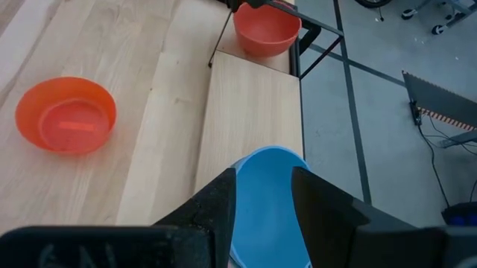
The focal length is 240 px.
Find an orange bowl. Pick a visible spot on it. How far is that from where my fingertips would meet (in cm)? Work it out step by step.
Where the fingertips would meet: at (262, 176), depth: about 10.9 cm
Orange bowl: at (65, 114), depth: about 37.1 cm
Ahead = object depth - fingertip depth = 37.1 - 10.9 = 26.2 cm
Right of the fingertips: about -28.2 cm
Down from the fingertips: about -5.2 cm
Distance = sqrt(ahead^2 + right^2 + down^2) = sqrt(26.2^2 + (-28.2)^2 + (-5.2)^2) = 38.8 cm
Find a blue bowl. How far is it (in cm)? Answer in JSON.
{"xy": [267, 238], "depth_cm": 33.2}
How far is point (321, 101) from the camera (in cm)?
185.4
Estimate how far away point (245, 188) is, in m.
0.34
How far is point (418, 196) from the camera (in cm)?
184.3
